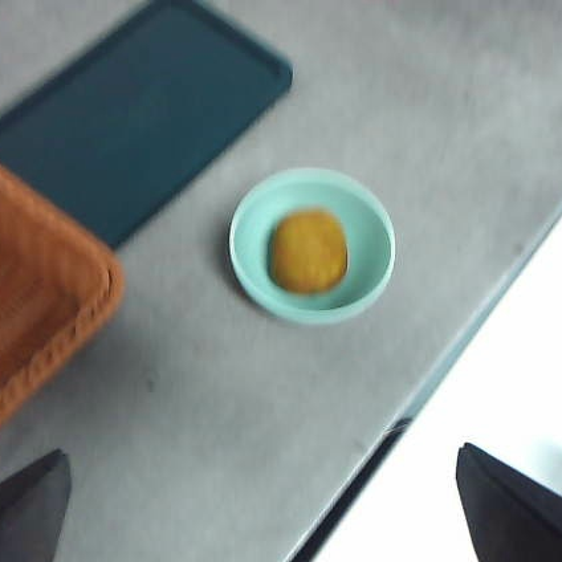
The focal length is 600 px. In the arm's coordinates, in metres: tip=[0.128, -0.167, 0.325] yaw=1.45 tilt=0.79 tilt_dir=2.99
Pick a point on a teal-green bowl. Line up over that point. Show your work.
Teal-green bowl: at (289, 191)
Going straight down, the gripper lands at: (257, 558)
Offset right in the picture ≈ 0.024 m
Offset up in the picture ≈ 0.260 m
Picture right, in the arm's axes = (cos(yaw), sin(yaw)) = (cos(1.45), sin(1.45)) = (0.121, 0.993)
Picture up, in the arm's axes = (-sin(yaw), cos(yaw)) = (-0.993, 0.121)
Move = offset right · picture right + offset up · picture up = 0.024 · (0.121, 0.993) + 0.260 · (-0.993, 0.121) = (-0.255, 0.055) m
Goal = tip + move = (0.128, -0.167) + (-0.255, 0.055) = (-0.127, -0.112) m
Distance to move = √((-0.255)² + 0.055²) = 0.261 m
Lined up before the move (within 0.02 m)? 0.261 ≥ 0.02, so no
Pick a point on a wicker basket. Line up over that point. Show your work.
Wicker basket: at (9, 285)
Going straight down, the gripper lands at: (257, 558)
Offset right in the picture ≈ -0.187 m
Offset up in the picture ≈ 0.191 m
Picture right, in the arm's axes = (cos(yaw), sin(yaw)) = (cos(1.45), sin(1.45)) = (0.121, 0.993)
Picture up, in the arm's axes = (-sin(yaw), cos(yaw)) = (-0.993, 0.121)
Move = offset right · picture right + offset up · picture up = -0.187 · (0.121, 0.993) + 0.191 · (-0.993, 0.121) = (-0.212, -0.163) m
Goal = tip + move = (0.128, -0.167) + (-0.212, -0.163) = (-0.084, -0.330) m
Distance to move = √((-0.212)² + (-0.163)²) = 0.267 m
Lined up before the move (within 0.02 m)? 0.267 ≥ 0.02, so no
